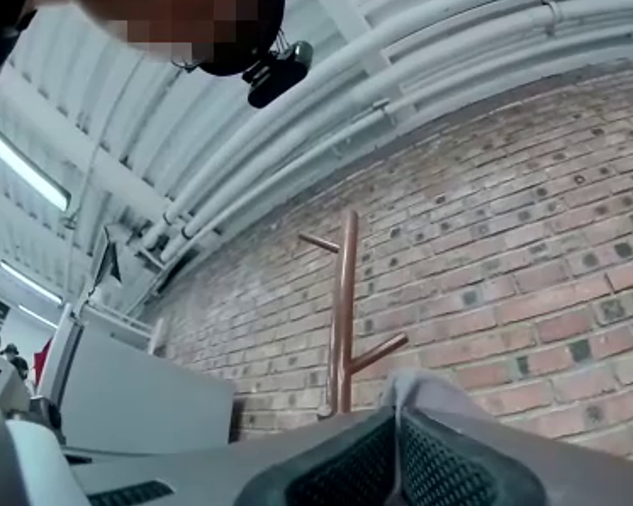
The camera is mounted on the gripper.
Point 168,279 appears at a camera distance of 257.0 centimeters.
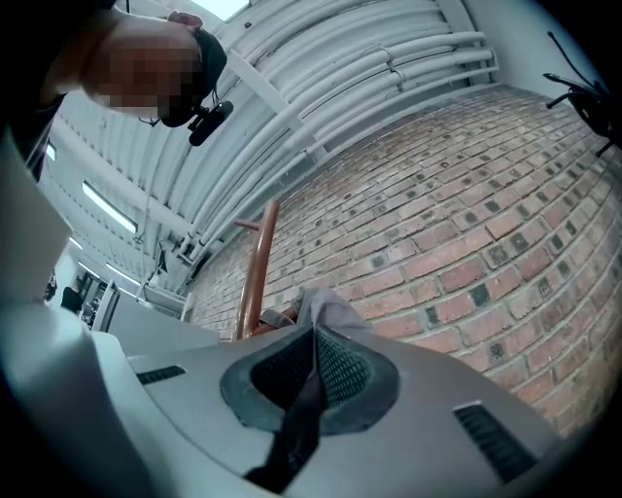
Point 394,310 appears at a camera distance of 29.3 centimeters.
